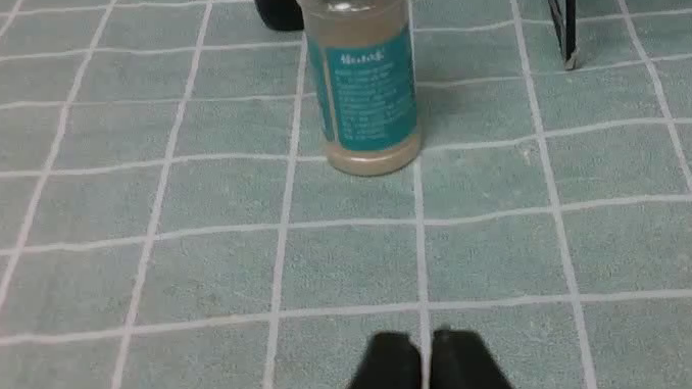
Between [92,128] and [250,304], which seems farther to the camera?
[92,128]

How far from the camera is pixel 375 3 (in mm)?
293

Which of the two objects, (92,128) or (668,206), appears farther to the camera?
(92,128)

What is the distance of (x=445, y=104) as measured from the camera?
37.0 centimetres

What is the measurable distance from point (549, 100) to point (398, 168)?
0.070 meters

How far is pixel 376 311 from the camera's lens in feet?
0.976

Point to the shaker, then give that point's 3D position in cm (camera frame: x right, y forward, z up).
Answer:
(358,26), at (0.4, 29.8, 5.5)

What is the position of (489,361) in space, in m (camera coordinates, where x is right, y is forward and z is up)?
(0.016, 0.104, -0.019)

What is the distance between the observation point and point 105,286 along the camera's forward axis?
1.053ft

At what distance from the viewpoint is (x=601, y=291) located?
0.291m

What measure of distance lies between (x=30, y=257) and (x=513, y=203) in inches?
6.78

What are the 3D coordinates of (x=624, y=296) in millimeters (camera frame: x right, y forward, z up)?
(88, 289, -33)

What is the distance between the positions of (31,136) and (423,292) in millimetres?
185

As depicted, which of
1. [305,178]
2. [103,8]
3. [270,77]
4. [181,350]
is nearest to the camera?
[181,350]

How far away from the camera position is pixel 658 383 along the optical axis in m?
0.265

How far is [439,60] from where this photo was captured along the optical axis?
0.392 meters

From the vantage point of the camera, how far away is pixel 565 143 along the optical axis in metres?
0.344

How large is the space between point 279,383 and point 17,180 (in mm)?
150
